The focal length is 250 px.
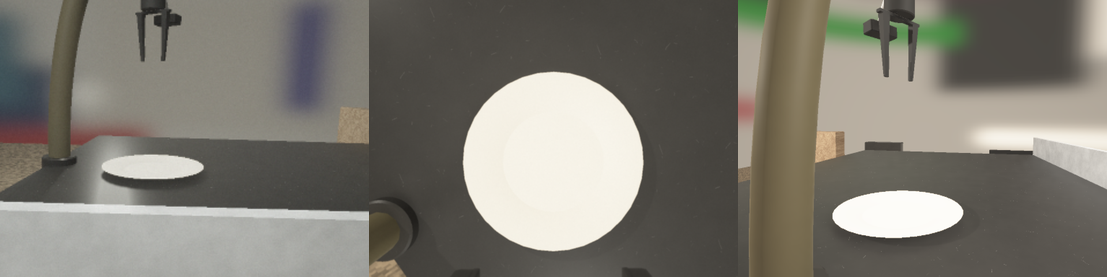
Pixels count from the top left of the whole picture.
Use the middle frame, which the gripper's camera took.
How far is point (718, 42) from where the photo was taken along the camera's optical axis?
36.3cm

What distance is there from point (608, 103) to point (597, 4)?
0.14 m

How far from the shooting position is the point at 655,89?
0.36 m

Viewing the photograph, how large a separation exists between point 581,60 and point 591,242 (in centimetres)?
27.3

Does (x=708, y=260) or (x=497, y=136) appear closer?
(x=497, y=136)

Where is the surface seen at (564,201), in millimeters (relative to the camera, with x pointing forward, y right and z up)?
(368, 17, -93)

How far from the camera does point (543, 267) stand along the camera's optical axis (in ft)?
1.24

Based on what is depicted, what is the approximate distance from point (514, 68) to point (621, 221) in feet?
0.91

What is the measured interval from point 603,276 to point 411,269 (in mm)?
291

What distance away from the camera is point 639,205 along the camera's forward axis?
374 millimetres

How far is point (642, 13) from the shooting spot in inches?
14.14

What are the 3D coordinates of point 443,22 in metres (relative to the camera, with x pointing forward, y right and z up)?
(0.356, -0.158, 0.166)

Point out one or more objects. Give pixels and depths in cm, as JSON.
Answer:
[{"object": "plate", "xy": [552, 161], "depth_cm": 36.5}]

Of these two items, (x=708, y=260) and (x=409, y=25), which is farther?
(x=708, y=260)

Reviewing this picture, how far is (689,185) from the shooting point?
0.37 meters

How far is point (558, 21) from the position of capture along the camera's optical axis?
1.175ft

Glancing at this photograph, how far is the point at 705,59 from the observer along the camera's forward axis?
0.36 m
